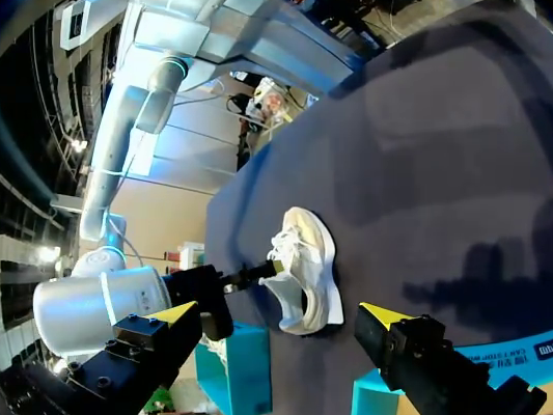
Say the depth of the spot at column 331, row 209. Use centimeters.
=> 48.0 cm
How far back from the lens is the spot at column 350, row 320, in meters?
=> 0.372 m
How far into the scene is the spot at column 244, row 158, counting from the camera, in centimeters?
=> 283.0 cm
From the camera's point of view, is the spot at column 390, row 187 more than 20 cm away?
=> Yes
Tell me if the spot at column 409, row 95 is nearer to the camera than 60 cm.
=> Yes
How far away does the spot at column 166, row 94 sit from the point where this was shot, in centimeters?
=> 53.5 cm
